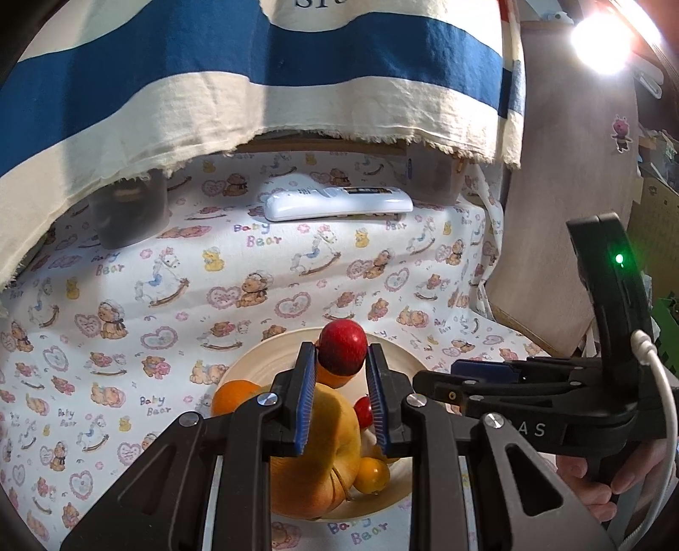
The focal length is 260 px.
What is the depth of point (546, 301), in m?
0.295
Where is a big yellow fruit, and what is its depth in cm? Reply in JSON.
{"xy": [307, 488], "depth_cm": 9.5}
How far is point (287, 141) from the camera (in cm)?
30.3
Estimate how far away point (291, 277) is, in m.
0.224
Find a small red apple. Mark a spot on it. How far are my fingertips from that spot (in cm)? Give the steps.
Where the fingertips would meet: at (337, 350), depth ~ 13.1 cm
Small red apple: at (343, 343), depth ~ 10.9 cm
Ahead = object depth - fingertip depth = 10.9 - 13.1 = -2.2 cm
Right of the fingertips ~ 0.2 cm
Down from the fingertips ~ -0.9 cm
Straight-line distance = sqrt(ahead**2 + right**2 + down**2) = sqrt((-2.2)**2 + 0.2**2 + (-0.9)**2) = 2.4 cm
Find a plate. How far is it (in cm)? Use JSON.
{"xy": [272, 356], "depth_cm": 24.5}
